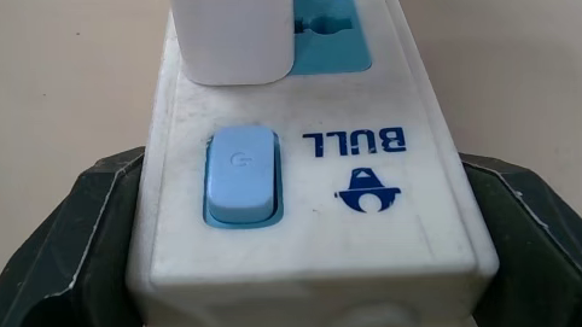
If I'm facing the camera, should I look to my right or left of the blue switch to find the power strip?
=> Left
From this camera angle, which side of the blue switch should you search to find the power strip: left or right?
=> Right
